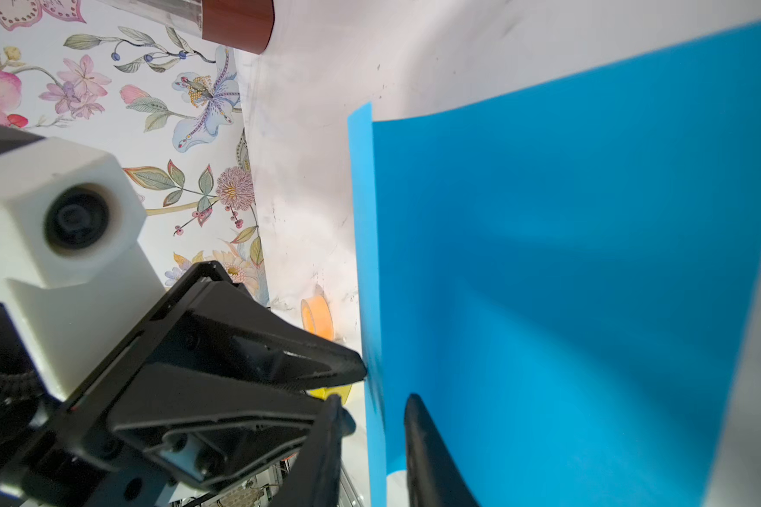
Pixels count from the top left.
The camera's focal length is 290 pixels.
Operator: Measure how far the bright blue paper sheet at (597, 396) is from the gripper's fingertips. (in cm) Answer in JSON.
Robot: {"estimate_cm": 7.1}
